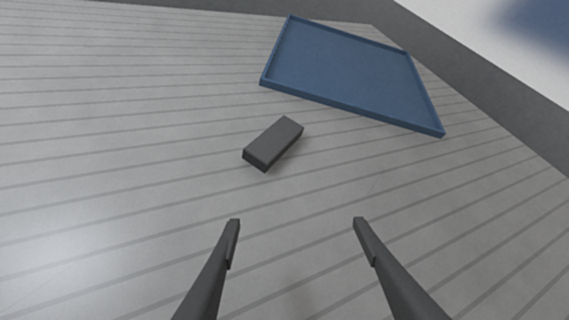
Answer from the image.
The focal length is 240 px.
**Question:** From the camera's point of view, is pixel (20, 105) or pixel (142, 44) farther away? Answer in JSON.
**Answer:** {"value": "pixel (142, 44)"}

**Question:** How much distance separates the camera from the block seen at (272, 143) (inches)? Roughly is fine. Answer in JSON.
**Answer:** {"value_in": 10}

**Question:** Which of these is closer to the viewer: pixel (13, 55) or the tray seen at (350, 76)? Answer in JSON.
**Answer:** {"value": "pixel (13, 55)"}

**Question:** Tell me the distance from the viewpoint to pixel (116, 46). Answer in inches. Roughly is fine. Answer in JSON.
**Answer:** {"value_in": 14}

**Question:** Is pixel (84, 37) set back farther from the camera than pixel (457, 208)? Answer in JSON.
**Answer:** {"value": true}

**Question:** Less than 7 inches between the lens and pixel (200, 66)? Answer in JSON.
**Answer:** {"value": false}

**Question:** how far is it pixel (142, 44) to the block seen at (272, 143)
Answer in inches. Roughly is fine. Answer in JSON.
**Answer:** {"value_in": 11}

